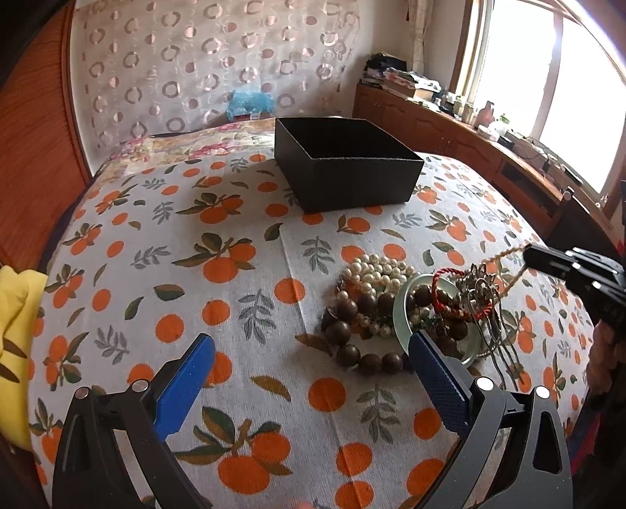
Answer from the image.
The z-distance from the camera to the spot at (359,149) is 30.0 cm.
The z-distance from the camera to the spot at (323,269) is 18.1 cm.
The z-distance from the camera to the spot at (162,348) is 12.5 cm.
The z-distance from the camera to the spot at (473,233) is 24.1 cm.
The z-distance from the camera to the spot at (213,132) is 106.7 cm.
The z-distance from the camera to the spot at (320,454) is 9.9 cm.
